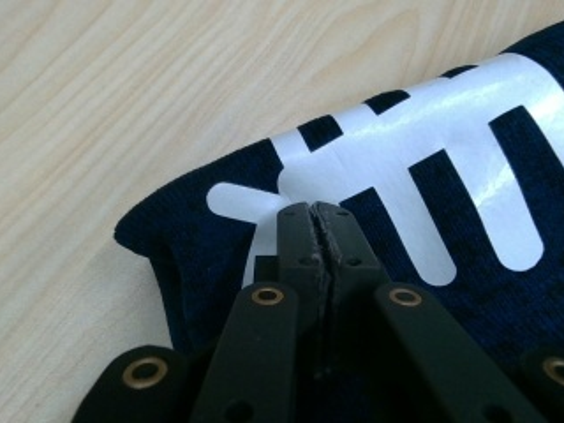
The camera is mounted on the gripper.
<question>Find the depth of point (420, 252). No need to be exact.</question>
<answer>approx. 11 cm</answer>
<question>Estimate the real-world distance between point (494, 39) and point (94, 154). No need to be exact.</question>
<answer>approx. 19 cm</answer>
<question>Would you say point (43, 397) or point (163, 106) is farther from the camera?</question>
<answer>point (163, 106)</answer>
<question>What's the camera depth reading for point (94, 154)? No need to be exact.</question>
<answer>approx. 14 cm</answer>
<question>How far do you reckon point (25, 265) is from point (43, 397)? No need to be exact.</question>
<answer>approx. 4 cm</answer>
